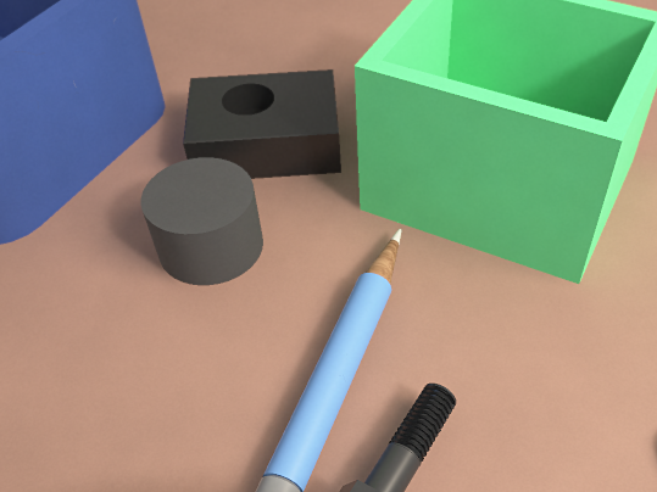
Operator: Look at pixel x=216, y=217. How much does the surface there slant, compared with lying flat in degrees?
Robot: approximately 0°
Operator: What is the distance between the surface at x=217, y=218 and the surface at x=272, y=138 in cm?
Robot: approximately 5.6 centimeters
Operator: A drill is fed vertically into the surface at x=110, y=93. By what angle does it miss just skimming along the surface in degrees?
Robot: approximately 0°
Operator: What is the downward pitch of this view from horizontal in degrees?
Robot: approximately 46°
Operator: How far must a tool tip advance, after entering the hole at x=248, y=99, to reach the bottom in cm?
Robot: approximately 1.3 centimeters
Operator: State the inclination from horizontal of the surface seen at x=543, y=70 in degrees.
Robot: approximately 90°
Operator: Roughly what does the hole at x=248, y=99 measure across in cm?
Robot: approximately 2.3 centimeters
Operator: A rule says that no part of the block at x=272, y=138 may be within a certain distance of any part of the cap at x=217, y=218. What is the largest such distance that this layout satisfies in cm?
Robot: approximately 1.8 centimeters
